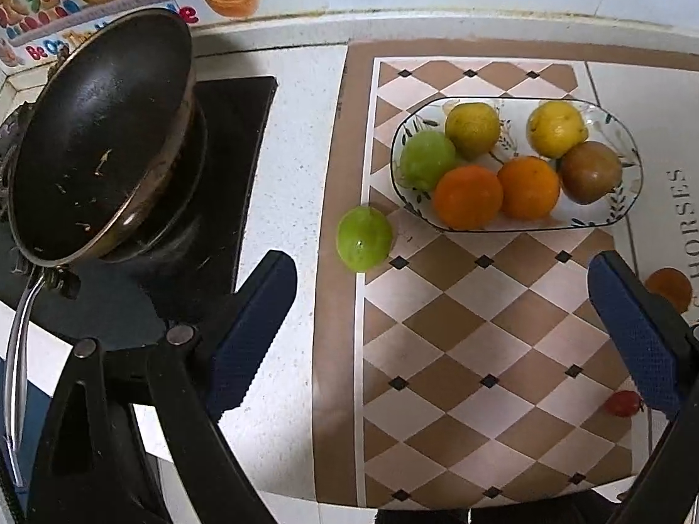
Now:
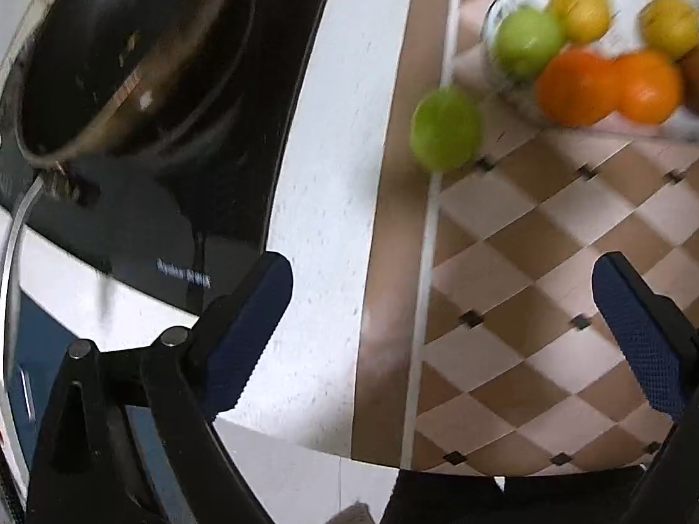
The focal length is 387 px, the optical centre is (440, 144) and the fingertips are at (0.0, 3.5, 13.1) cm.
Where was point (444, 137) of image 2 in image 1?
[361, 246]
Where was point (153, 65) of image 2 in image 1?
[136, 195]
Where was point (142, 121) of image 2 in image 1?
[125, 236]
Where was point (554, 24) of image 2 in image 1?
[446, 144]
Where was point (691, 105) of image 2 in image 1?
[573, 196]
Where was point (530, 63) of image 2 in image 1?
[426, 181]
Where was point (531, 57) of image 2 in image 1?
[428, 175]
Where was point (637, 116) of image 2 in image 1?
[521, 214]
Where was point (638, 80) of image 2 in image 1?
[519, 185]
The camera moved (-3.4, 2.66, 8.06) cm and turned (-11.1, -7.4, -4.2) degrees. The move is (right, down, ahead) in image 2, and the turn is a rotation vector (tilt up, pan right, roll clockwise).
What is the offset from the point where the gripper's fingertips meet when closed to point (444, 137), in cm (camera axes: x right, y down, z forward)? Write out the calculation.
In image 1: (361, 246)
Lens distortion: too large to triangulate
Depth ≈ 27.3 cm
Right of the camera = (x - centre x) * depth / focal length = (444 - 440) * 27.3 / 387 = 0.3 cm
Down from the camera = (y - centre y) * depth / focal length = (137 - 144) * 27.3 / 387 = -0.5 cm
From the fingertips = (right, down, depth) - fingertips = (0.3, -0.5, 27.3) - (0.0, 3.5, 13.1) = (0.3, -4.0, 14.2) cm
Would the fingertips close on that exact spot? no
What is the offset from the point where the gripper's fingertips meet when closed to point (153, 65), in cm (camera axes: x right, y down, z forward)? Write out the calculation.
In image 1: (136, 195)
Lens distortion: too large to triangulate
Depth ≈ 19.1 cm
Right of the camera ≈ -18.1 cm
Down from the camera ≈ -5.0 cm
From the fingertips = (right, down, depth) - fingertips = (-18.1, -5.0, 19.1) - (0.0, 3.5, 13.1) = (-18.1, -8.5, 6.0) cm
Would the fingertips close on that exact spot? no
